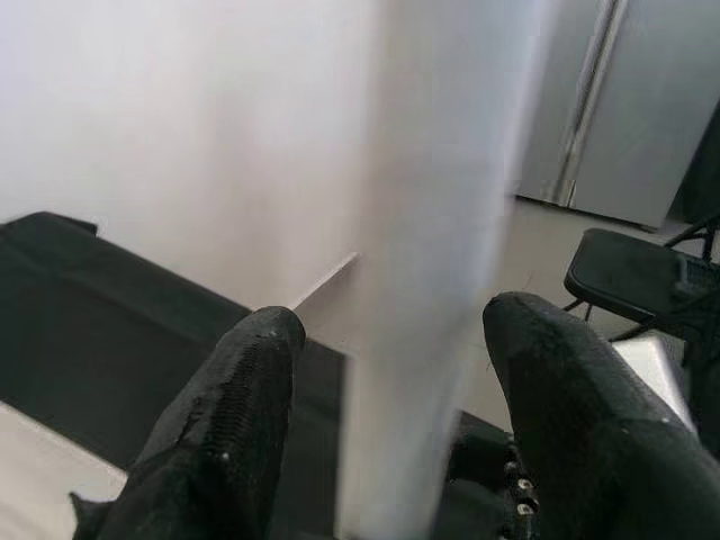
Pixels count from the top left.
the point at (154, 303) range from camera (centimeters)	52.7
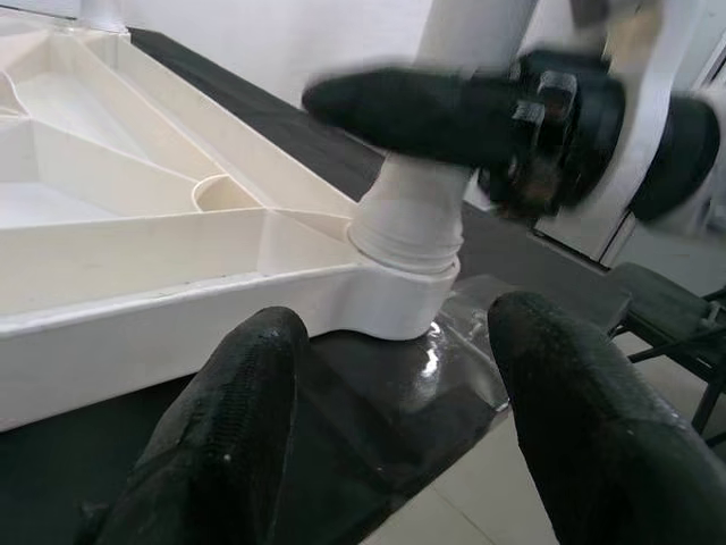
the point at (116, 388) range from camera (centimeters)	14.9
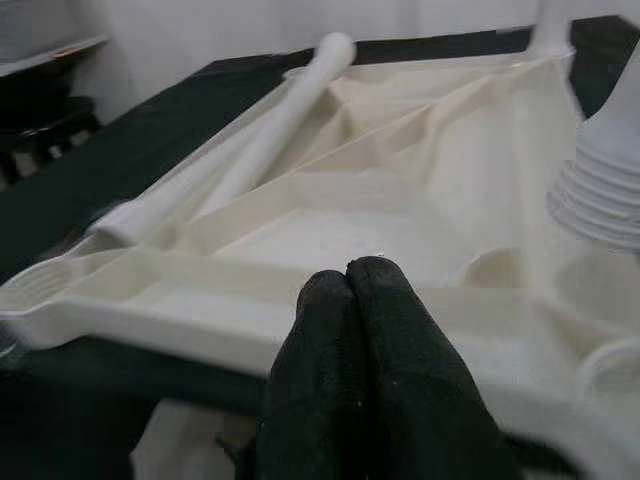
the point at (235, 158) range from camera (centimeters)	35.0
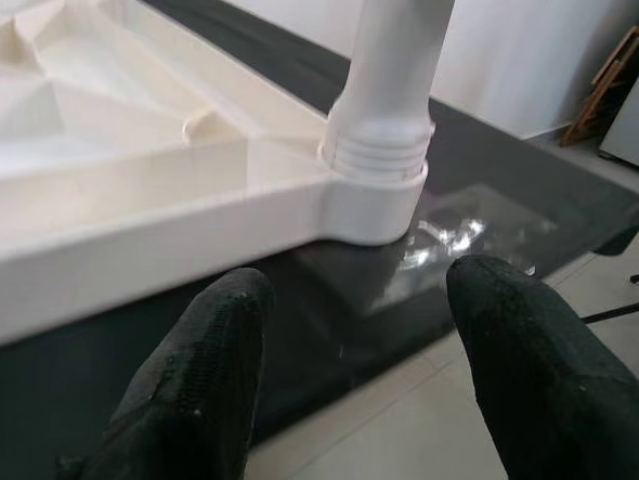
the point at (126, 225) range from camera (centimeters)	14.5
